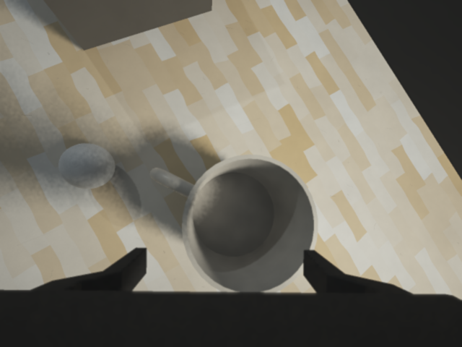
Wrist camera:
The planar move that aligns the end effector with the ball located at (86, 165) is 11 cm to the left and 6 cm up.
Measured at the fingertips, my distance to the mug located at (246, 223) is 9 cm.
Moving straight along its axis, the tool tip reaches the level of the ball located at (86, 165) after 5 cm.
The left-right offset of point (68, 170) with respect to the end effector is 12 cm to the left.
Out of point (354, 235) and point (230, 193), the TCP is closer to point (230, 193).
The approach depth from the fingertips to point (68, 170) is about 4 cm.
